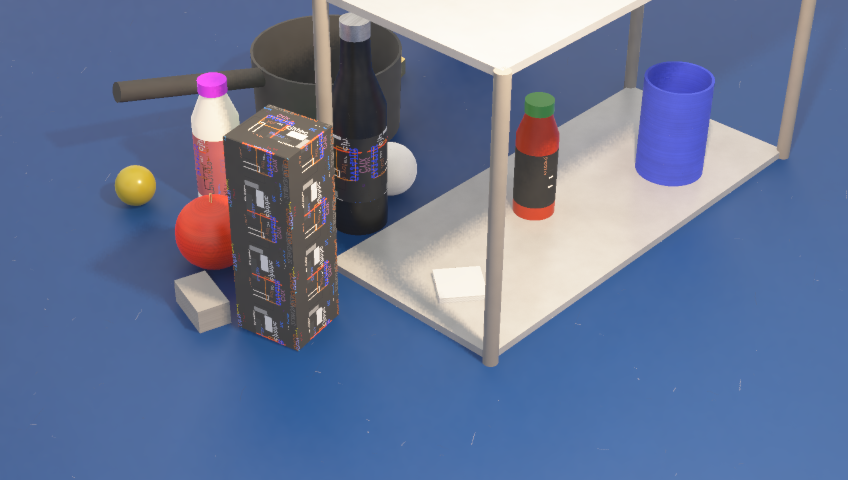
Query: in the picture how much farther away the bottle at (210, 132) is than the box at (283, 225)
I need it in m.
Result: 0.21 m
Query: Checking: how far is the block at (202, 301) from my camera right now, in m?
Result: 1.37 m
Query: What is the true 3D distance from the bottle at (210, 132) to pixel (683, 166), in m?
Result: 0.50 m
